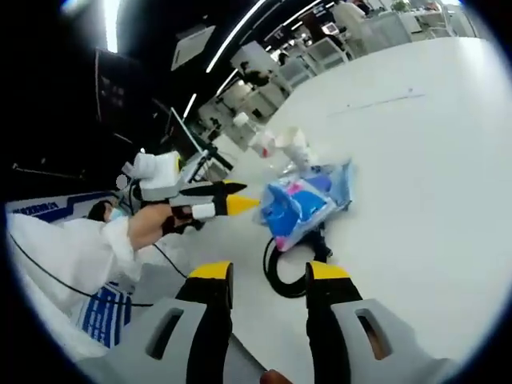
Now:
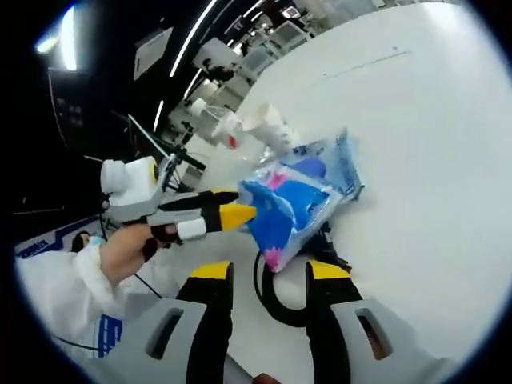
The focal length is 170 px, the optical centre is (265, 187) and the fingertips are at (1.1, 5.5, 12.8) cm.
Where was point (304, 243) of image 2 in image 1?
[304, 234]
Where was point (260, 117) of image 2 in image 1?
[290, 137]
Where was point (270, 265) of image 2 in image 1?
[279, 246]
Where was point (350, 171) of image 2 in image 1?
[345, 190]
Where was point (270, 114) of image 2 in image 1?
[297, 137]
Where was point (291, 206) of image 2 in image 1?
[301, 208]
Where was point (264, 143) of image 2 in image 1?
[289, 158]
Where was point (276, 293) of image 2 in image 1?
[279, 274]
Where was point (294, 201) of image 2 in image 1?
[303, 204]
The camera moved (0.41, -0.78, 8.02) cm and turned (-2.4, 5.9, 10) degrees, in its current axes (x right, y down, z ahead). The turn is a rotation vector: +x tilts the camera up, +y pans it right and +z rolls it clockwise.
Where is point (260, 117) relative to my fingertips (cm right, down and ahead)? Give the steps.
Same point in image 1: (290, 137)
Lens distortion: too large to triangulate
Depth ≈ 28.0 cm
Right of the camera ≈ -0.9 cm
Down from the camera ≈ -12.3 cm
From the fingertips = (right, down, depth) - fingertips = (-0.9, -12.3, 28.0) - (1.1, 5.5, 12.8) = (-2.0, -17.8, 15.2) cm
Would closing now pinch that exact spot? no
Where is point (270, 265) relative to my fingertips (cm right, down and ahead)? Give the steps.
Same point in image 1: (279, 246)
Lens distortion: too large to triangulate
Depth ≈ 16.5 cm
Right of the camera ≈ 0.6 cm
Down from the camera ≈ 8.2 cm
From the fingertips = (right, down, depth) - fingertips = (0.6, 8.2, 16.5) - (1.1, 5.5, 12.8) = (-0.5, 2.7, 3.7) cm
Would closing now pinch that exact spot? no
